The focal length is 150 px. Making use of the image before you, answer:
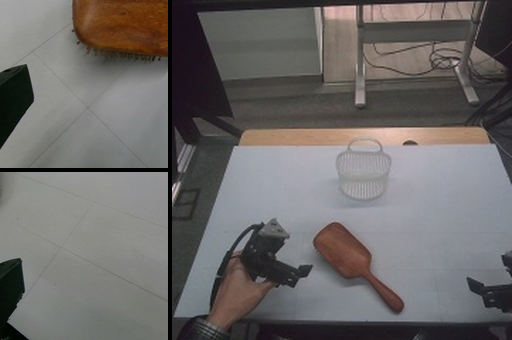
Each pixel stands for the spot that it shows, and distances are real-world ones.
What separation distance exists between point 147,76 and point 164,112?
0.154 ft

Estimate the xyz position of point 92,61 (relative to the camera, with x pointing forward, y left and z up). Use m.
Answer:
(0.184, -0.011, 0.027)

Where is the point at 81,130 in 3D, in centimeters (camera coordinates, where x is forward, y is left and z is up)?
(16.1, 0.2, -4.9)

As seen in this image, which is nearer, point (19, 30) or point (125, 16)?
point (125, 16)

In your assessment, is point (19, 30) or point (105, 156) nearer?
point (105, 156)

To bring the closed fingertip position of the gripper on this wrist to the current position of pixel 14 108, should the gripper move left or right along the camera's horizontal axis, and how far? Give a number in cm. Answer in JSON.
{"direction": "left", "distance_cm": 4.9}

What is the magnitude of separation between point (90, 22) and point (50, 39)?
0.069 meters

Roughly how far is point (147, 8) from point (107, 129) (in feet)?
0.439

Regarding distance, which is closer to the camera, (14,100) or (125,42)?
(14,100)

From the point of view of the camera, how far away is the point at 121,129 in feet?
0.534

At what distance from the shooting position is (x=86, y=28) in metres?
0.139

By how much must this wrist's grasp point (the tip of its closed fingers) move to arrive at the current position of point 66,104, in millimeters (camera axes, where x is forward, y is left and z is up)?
(61, 33, -26)

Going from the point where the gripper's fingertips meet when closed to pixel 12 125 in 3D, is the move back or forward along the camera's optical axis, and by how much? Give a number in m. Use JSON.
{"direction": "back", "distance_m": 0.028}

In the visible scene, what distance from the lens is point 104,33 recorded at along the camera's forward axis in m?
0.141

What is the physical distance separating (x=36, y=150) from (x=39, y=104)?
1.84 inches

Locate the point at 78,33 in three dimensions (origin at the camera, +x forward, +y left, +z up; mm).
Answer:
(141, 4, 47)

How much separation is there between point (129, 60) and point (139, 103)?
5.5 centimetres

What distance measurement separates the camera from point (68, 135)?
15.9 centimetres

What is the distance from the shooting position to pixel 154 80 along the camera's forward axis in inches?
7.12

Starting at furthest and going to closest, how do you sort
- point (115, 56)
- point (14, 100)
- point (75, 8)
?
point (115, 56), point (75, 8), point (14, 100)

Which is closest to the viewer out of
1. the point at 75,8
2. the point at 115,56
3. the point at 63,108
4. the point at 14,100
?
the point at 14,100

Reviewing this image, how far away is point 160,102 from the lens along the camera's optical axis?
0.173 metres

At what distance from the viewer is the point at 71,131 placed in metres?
0.160

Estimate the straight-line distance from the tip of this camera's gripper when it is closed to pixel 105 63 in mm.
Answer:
81

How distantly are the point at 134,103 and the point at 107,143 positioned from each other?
2.14 inches

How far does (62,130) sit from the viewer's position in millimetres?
160

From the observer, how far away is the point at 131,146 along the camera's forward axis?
15.8 centimetres
